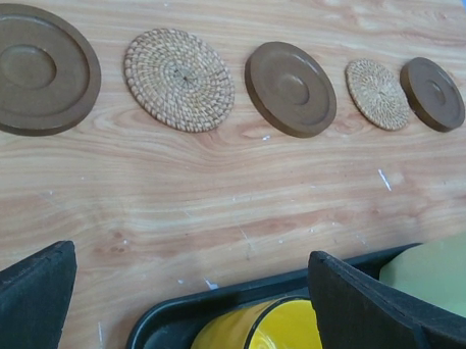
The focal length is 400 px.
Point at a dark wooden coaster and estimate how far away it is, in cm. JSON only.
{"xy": [433, 95], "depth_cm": 52.4}
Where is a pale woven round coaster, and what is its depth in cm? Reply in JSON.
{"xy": [179, 80], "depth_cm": 35.8}
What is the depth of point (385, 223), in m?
0.417
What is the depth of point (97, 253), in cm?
28.2
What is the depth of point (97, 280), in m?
0.276
